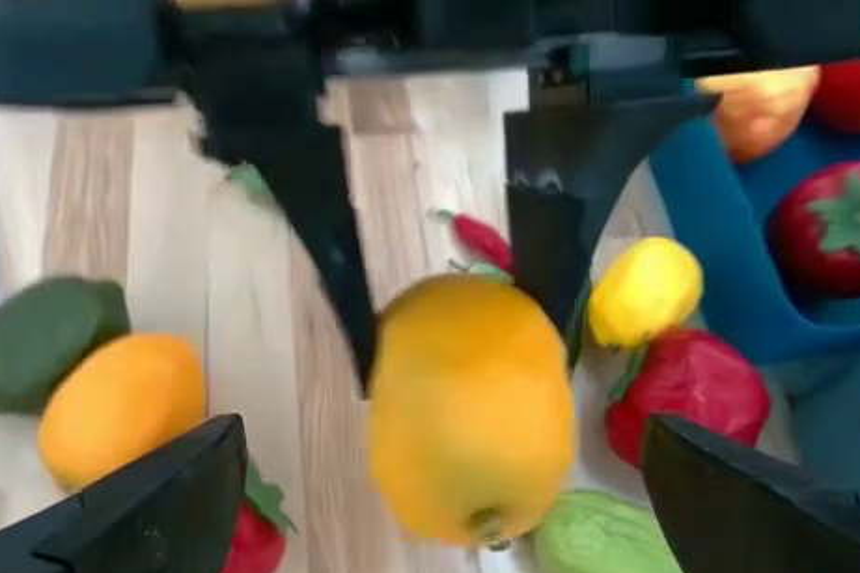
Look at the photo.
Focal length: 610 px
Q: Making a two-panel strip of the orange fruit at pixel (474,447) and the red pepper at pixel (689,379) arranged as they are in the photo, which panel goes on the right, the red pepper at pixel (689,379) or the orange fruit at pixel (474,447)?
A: the red pepper
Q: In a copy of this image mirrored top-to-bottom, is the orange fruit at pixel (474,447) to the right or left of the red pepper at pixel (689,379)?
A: left
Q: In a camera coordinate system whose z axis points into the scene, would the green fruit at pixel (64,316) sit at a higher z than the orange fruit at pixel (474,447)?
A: yes
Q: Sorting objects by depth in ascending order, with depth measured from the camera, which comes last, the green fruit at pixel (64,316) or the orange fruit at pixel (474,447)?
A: the green fruit
